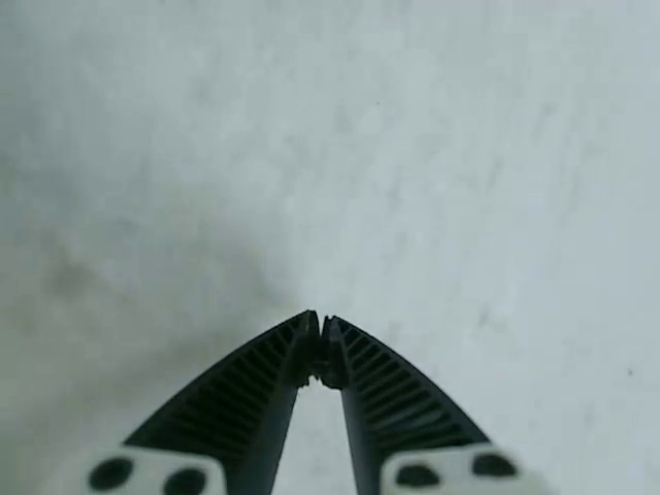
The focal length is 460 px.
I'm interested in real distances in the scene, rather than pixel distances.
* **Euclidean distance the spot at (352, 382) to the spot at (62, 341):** 8 centimetres.
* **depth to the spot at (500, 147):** 18 centimetres.
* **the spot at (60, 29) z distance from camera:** 12 centimetres.
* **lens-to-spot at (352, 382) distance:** 10 centimetres.
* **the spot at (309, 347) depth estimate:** 12 centimetres.
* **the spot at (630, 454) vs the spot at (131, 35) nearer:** The spot at (131, 35).
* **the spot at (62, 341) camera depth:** 12 centimetres.
